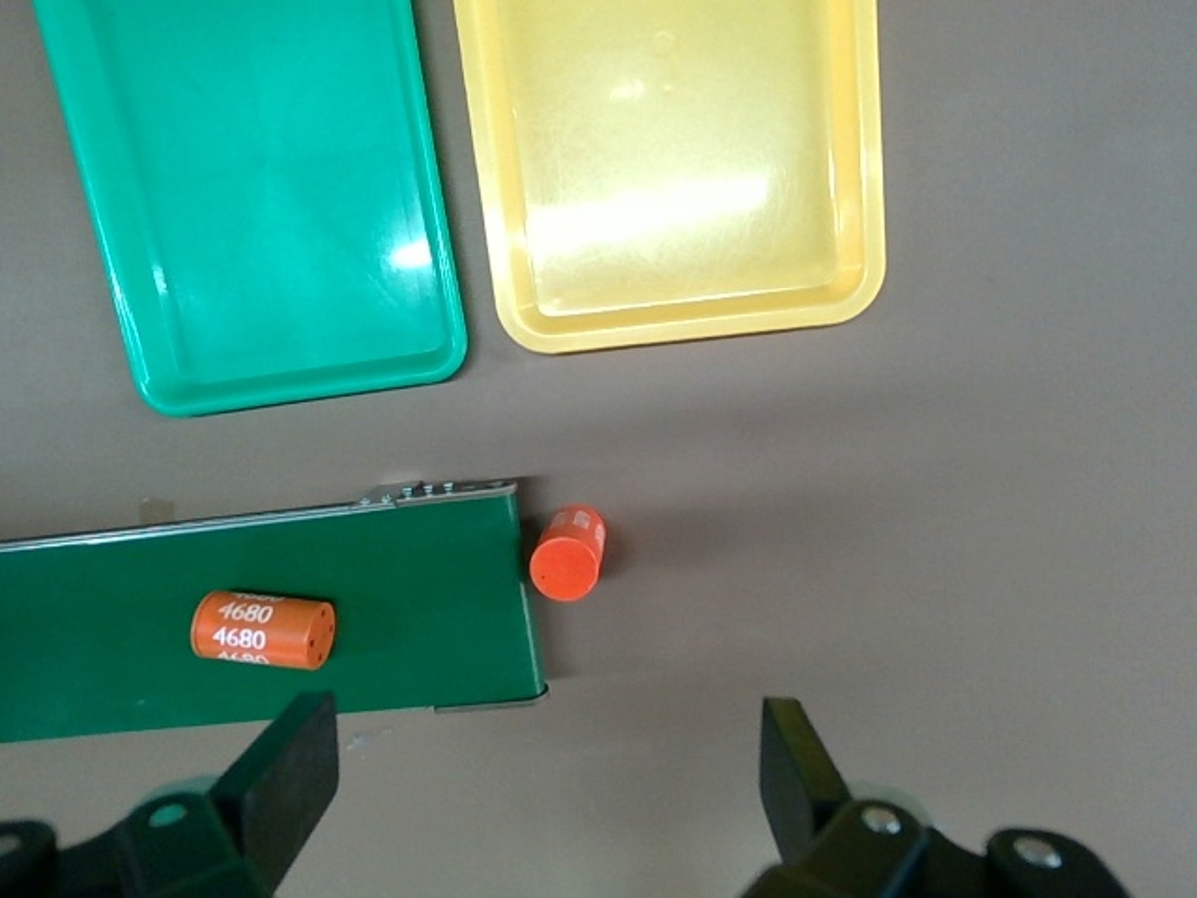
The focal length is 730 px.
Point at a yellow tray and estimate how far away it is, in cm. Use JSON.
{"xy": [679, 150], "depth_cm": 50.0}
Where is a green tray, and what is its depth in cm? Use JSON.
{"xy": [251, 135], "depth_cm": 51.5}
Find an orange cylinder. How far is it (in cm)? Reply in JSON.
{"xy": [247, 627], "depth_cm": 49.0}
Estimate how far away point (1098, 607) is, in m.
0.547
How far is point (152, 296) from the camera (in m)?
0.537
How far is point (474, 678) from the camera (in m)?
0.515
